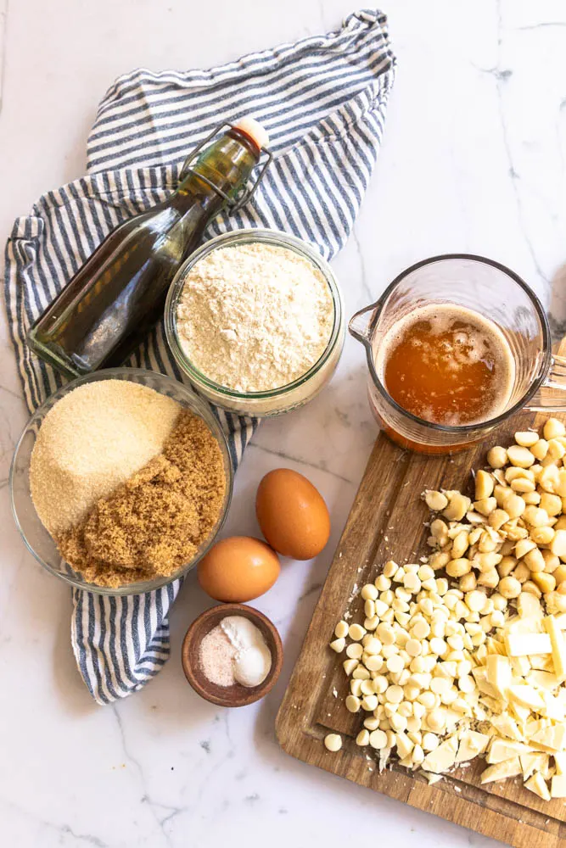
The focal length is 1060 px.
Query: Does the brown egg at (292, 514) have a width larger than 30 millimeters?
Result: yep
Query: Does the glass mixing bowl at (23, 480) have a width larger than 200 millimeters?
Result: nope
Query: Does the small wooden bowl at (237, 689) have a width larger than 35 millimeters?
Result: yep
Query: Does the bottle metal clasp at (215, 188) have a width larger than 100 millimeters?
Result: nope
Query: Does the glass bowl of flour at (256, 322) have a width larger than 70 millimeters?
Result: yep
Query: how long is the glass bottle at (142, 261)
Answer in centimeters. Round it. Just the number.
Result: 19
